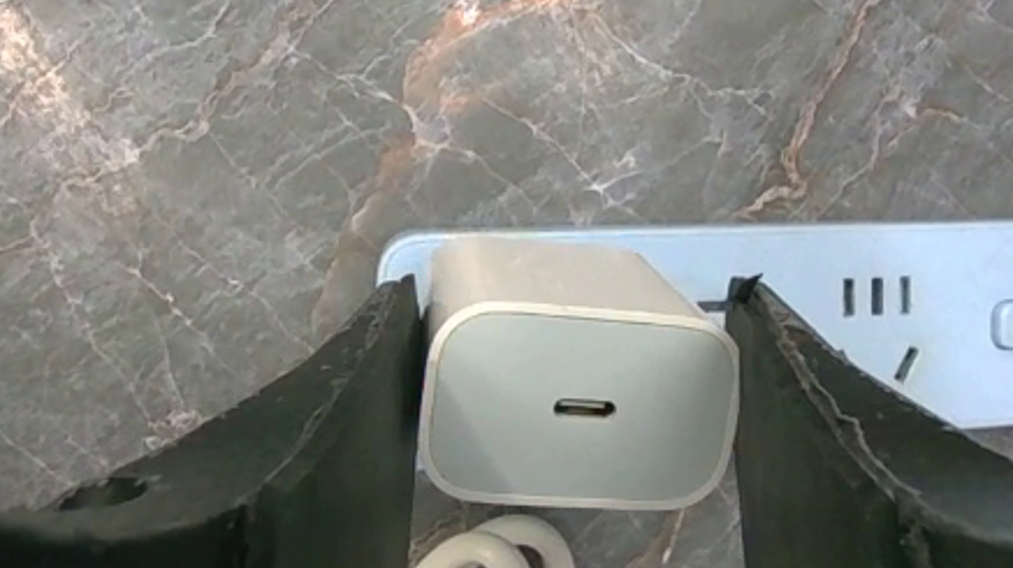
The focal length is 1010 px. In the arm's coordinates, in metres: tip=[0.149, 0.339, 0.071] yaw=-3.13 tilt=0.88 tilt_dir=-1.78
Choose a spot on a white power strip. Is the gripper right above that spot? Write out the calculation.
White power strip: pixel (1000, 316)
Going straight down, the gripper lands at: (577, 294)
Offset right in the picture ≈ 0.099 m
Offset up in the picture ≈ -0.014 m
Picture right, in the arm's axes = (cos(yaw), sin(yaw)) = (cos(-3.13), sin(-3.13)) = (-1.000, -0.012)
Picture up, in the arm's axes = (-sin(yaw), cos(yaw)) = (0.012, -1.000)
Move = offset right * picture right + offset up * picture up = 0.099 * (-1.000, -0.012) + (-0.014) * (0.012, -1.000) = (-0.099, 0.013) m
New position = tip + move = (0.149, 0.339) + (-0.099, 0.013) = (0.050, 0.352) m
Distance to move = sqrt((-0.099)^2 + 0.013^2) = 0.100 m
Lined up (within 0.02 m)? 0.100 >= 0.02, so no
